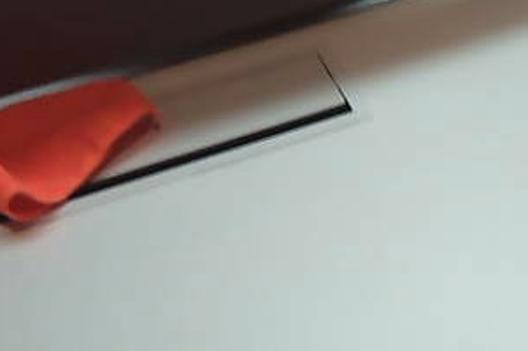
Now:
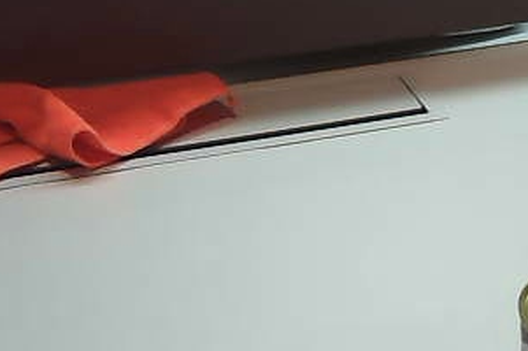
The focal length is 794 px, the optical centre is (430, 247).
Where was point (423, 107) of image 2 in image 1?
[346, 102]
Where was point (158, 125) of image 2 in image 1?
[87, 158]
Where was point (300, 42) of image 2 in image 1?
[212, 27]
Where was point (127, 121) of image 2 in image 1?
[55, 157]
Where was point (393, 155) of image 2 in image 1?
[326, 175]
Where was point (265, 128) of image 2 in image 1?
[190, 146]
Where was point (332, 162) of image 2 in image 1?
[267, 191]
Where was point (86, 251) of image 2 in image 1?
[53, 335]
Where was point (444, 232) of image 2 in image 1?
[384, 283]
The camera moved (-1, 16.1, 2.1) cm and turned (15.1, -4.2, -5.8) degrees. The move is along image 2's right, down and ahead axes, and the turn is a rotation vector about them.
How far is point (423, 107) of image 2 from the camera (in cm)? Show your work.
Same point in image 1: (346, 102)
Lens distortion: small
With the camera's turn undone = (346, 102) rotated by (-15.1, 4.2, 5.8) degrees = (410, 308)
Parallax in y = 308 - 107 = 201 px
Pixels from centre = 308 - 247 = 61 px
Depth = (focal length × move down - pixels from centre × move ahead) / parallax = (794 × 16.1 - 61 × 2.1) / 201 = (12783.4 - 128.1) / 201 = 12655.3 / 201 = 63.0 cm
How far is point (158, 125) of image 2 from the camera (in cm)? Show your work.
Same point in image 1: (87, 158)
Lens distortion: small
With the camera's turn undone = (87, 158) rotated by (-15.1, 4.2, 5.8) degrees = (154, 337)
Parallax in y = 337 - 125 = 212 px
Pixels from centre = 337 - 247 = 90 px
Depth = (focal length × move down - pixels from centre × move ahead) / parallax = (794 × 16.1 - 90 × 2.1) / 212 = (12783.4 - 189) / 212 = 12594.4 / 212 = 59.4 cm
